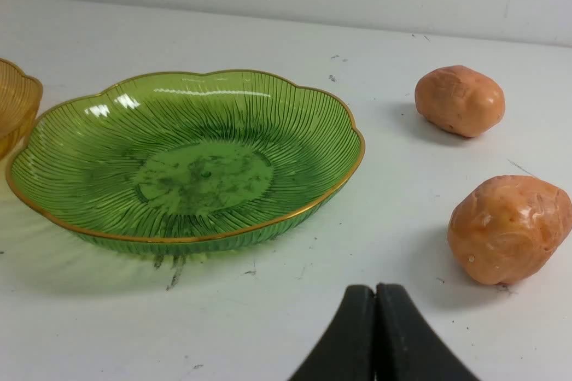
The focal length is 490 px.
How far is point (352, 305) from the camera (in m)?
0.102
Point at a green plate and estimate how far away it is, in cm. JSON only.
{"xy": [181, 164], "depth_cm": 41.6}
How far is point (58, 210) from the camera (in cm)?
32.9
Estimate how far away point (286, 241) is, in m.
0.349
